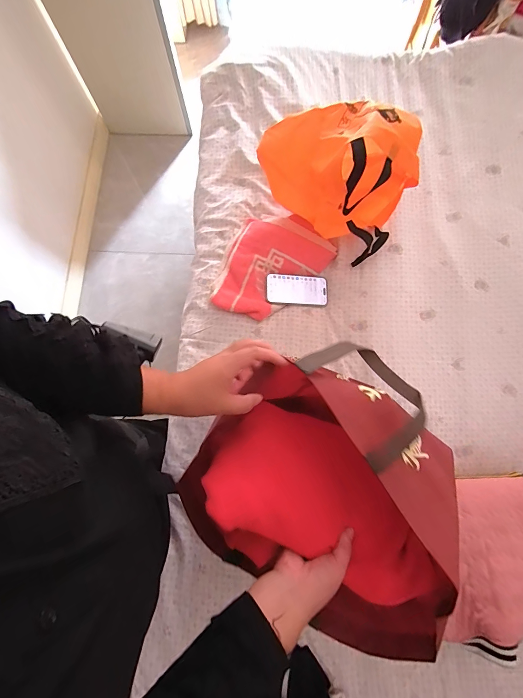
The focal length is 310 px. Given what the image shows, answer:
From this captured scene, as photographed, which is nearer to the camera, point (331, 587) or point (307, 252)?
point (331, 587)

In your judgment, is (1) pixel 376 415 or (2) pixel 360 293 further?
(2) pixel 360 293

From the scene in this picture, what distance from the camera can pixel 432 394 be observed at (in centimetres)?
72.0

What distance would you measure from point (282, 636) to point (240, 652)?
4.5 cm

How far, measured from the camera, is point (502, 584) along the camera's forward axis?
51.8 centimetres

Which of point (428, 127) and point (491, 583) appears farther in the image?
point (428, 127)

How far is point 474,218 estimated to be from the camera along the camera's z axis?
815mm

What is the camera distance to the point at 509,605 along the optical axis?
1.655 ft

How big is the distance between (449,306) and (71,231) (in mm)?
1429

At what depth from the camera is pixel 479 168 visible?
33.19 inches

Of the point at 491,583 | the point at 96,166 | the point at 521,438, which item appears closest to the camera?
the point at 491,583

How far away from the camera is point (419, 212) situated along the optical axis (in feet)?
2.70

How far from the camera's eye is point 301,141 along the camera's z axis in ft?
2.14

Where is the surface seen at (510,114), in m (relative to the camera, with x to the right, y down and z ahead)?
(0.680, -0.639, 0.856)

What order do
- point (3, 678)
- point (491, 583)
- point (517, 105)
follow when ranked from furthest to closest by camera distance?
point (517, 105) → point (491, 583) → point (3, 678)

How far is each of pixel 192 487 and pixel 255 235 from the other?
1.979 ft

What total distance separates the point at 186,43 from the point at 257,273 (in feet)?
5.85

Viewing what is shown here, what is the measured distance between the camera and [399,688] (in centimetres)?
58.2

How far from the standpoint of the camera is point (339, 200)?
0.65 metres

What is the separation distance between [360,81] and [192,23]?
4.395 feet

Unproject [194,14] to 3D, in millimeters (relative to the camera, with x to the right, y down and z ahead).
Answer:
(-336, -1694, 1620)

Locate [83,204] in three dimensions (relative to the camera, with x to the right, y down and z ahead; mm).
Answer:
(-778, -632, 1388)

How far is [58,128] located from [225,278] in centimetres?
112.9
